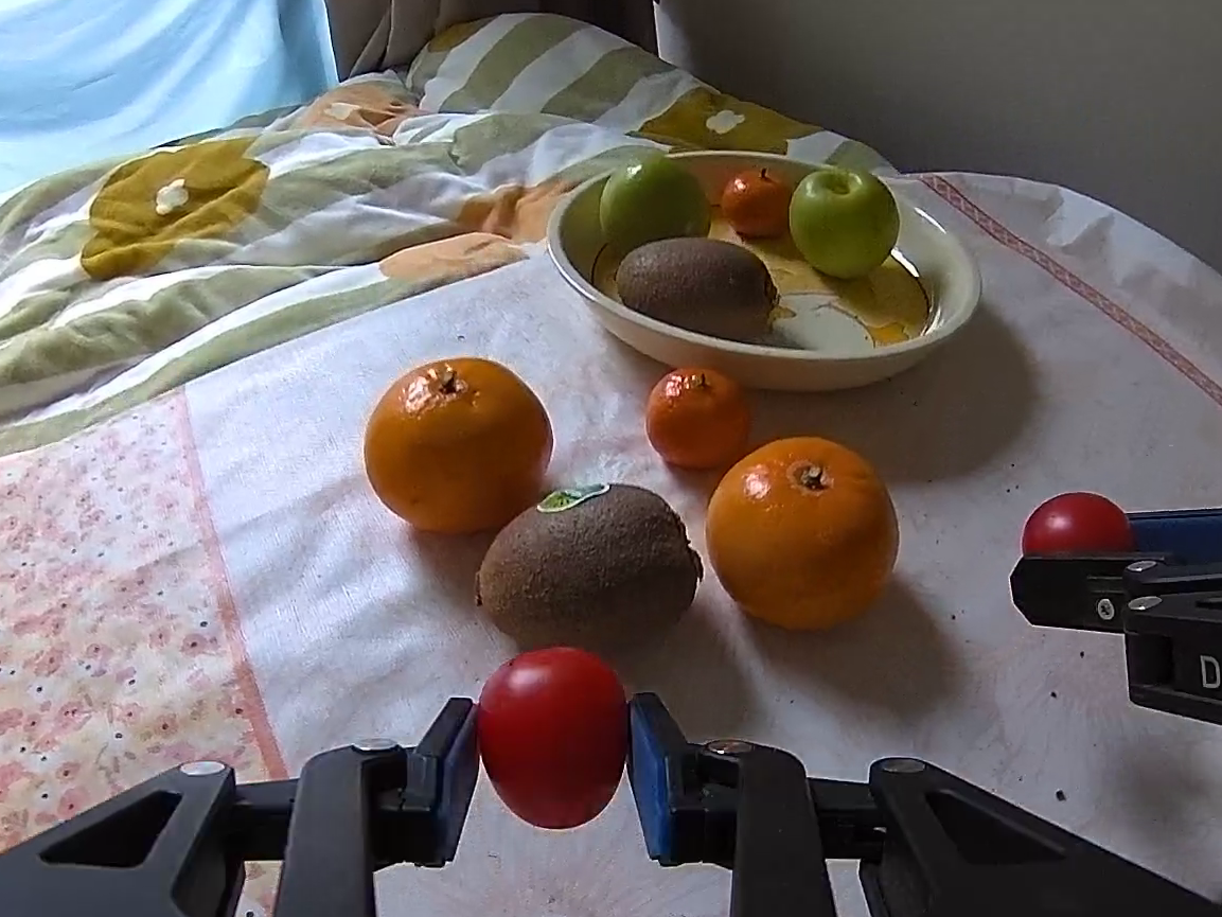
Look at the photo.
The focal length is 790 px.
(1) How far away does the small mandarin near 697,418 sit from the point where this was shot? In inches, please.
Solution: 10.4
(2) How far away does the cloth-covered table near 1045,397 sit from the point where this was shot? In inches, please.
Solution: 12.0
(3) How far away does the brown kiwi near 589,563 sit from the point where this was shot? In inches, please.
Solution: 8.4
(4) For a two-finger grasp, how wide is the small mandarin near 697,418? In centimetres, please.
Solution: 3.8
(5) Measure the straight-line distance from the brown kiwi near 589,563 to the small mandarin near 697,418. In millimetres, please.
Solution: 81
